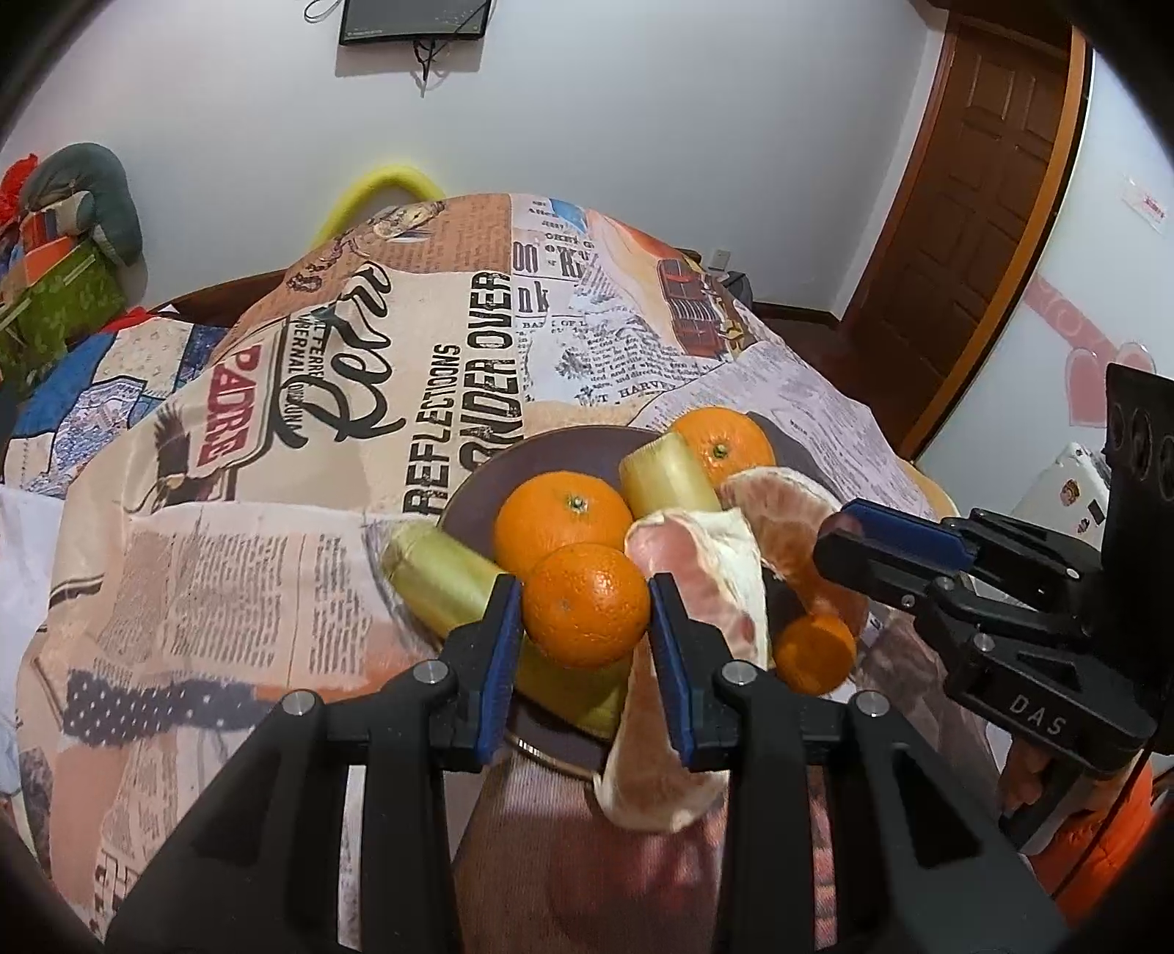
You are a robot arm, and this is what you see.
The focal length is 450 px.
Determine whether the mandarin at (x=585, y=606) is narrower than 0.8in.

no

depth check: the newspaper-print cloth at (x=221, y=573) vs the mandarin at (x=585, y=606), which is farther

the newspaper-print cloth

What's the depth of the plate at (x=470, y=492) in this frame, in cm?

around 21.7cm

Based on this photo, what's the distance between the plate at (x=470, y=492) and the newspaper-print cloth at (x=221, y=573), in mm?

around 137mm

